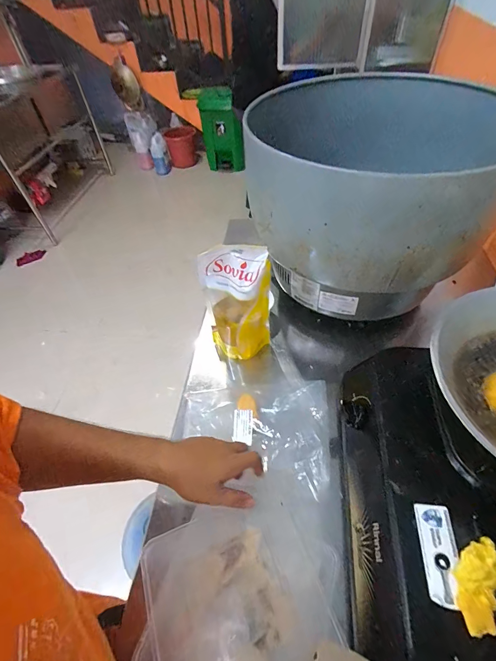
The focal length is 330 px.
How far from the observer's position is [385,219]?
45.3 centimetres

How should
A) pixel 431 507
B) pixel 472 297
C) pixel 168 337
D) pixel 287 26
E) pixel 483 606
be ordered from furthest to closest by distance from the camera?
pixel 287 26 → pixel 168 337 → pixel 472 297 → pixel 431 507 → pixel 483 606

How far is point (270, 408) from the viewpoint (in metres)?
0.607

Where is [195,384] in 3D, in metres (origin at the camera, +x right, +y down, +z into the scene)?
(-0.121, 0.125, 0.760)

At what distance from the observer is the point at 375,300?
2.076ft

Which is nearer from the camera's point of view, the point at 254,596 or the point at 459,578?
the point at 459,578

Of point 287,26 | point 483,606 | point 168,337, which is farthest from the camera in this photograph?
point 287,26

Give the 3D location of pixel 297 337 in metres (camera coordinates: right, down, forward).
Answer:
(0.121, 0.018, 0.808)

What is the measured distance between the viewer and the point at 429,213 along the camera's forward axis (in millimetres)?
444

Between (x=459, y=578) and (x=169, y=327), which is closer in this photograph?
(x=459, y=578)

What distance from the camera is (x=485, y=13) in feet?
4.479

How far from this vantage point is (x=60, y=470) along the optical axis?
359mm

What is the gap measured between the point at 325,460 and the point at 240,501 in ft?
0.592

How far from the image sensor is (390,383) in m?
0.515

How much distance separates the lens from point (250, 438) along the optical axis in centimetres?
53.7

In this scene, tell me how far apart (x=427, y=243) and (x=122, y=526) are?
95.1cm

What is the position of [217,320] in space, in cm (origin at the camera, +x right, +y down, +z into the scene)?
(-6.3, -2.1, 66.8)

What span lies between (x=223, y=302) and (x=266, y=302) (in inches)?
3.53

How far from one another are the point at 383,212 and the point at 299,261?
18.8 cm

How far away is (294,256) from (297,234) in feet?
0.183

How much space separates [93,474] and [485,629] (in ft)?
1.423

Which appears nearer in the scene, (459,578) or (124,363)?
(459,578)

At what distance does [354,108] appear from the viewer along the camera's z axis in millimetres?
719
